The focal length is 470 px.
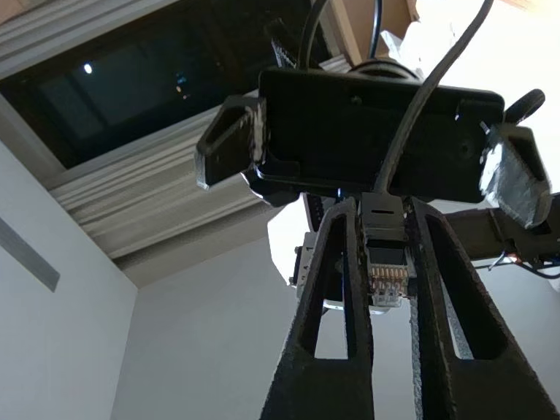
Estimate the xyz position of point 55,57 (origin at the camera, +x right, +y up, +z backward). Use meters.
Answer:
(-1.061, 0.728, -2.467)

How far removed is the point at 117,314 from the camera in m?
2.675

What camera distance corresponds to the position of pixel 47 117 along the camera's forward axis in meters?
2.617

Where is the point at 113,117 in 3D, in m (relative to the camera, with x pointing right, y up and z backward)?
(-0.859, 0.484, -2.655)

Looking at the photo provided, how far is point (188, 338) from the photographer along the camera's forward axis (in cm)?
246.5

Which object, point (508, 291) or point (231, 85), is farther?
point (231, 85)

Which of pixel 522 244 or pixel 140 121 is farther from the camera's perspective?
pixel 140 121

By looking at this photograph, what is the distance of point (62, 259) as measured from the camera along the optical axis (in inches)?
97.37

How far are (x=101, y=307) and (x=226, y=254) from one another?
2.348ft

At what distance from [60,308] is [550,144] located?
7.084ft

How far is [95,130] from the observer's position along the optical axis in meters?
2.685

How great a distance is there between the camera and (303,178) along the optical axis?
0.233m

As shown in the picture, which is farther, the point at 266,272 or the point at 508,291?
the point at 266,272

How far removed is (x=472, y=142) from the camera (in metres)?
0.206

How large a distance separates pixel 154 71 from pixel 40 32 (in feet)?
1.641

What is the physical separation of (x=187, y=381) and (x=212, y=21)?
5.680 feet

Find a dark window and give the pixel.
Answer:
(115,90)

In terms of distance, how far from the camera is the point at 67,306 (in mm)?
2359
